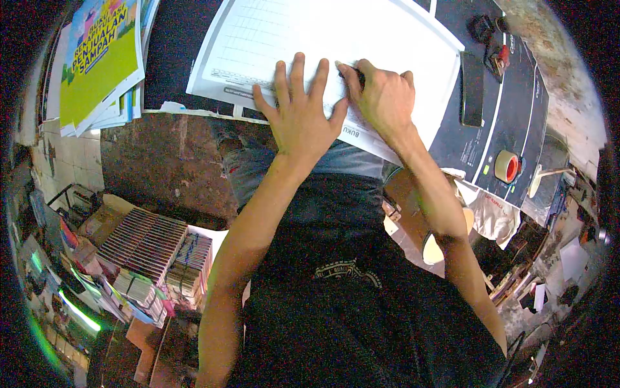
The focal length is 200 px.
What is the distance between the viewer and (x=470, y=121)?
1.019ft

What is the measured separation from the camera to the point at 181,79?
0.230 m

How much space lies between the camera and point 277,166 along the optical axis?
28.2 centimetres

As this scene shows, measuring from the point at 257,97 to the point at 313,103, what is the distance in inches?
3.35

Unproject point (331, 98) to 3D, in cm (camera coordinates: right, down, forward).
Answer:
(3.4, -14.7, 28.0)

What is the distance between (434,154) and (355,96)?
223mm

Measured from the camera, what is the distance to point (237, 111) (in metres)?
0.271

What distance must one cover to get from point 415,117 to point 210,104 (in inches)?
13.79

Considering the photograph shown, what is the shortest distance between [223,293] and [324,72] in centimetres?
40.8

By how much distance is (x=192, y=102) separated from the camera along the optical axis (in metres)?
0.253

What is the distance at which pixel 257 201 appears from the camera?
0.287 metres

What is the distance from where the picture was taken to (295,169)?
277 millimetres

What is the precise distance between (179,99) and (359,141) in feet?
1.020

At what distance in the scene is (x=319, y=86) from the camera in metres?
0.248

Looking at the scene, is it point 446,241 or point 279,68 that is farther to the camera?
point 446,241

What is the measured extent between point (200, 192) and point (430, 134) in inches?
49.88

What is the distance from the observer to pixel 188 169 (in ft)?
3.568

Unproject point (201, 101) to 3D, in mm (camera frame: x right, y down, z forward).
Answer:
(-172, -146, 255)

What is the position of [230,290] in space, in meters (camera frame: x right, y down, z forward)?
(-0.143, 0.176, 0.306)
